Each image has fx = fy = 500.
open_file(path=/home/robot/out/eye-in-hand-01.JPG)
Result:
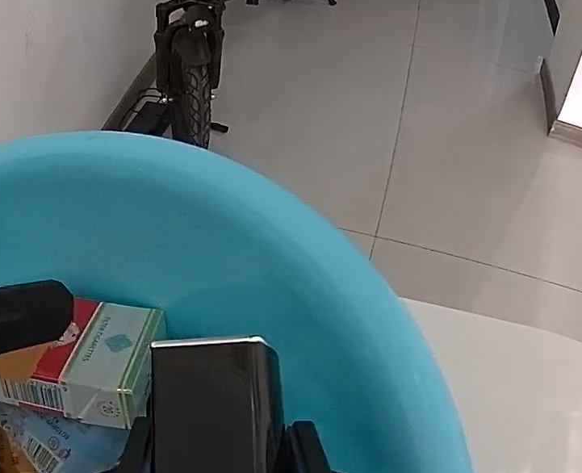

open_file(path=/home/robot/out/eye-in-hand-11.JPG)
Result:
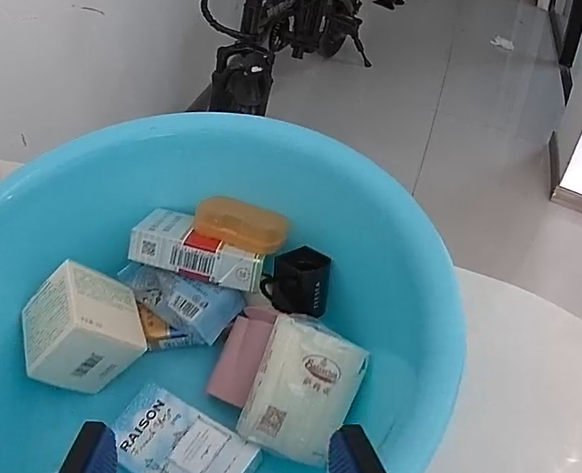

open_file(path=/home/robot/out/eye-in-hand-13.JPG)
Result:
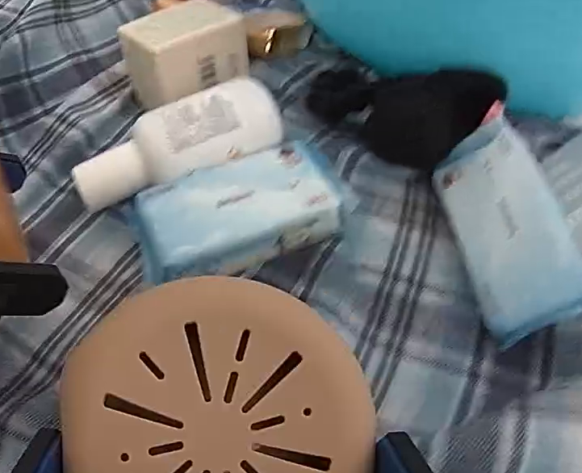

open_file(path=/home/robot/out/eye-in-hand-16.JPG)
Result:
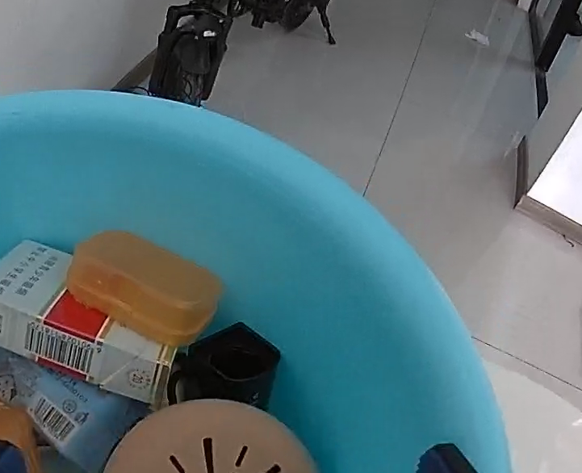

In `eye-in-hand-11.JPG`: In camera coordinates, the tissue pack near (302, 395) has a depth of 26.9 cm.
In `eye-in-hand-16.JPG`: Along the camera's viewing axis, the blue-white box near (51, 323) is 16.6 cm out.
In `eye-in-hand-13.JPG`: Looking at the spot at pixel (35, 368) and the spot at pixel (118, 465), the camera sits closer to the spot at pixel (118, 465).
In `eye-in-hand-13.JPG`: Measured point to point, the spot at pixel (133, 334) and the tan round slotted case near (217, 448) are 3.3 cm apart.
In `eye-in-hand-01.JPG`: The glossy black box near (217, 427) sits 9.8 cm from the camera.
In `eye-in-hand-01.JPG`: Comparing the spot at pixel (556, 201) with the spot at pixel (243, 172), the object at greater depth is the spot at pixel (556, 201).
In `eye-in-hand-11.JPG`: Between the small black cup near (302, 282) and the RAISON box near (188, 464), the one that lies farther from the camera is the small black cup.
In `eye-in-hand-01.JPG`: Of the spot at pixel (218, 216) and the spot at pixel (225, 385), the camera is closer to the spot at pixel (225, 385).
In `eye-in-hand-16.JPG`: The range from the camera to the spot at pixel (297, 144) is 143.2 cm.
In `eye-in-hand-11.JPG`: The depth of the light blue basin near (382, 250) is 28.0 cm.
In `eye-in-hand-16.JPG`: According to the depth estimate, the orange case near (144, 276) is 18.2 cm from the camera.
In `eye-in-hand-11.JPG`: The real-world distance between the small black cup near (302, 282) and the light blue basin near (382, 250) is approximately 6.1 cm.
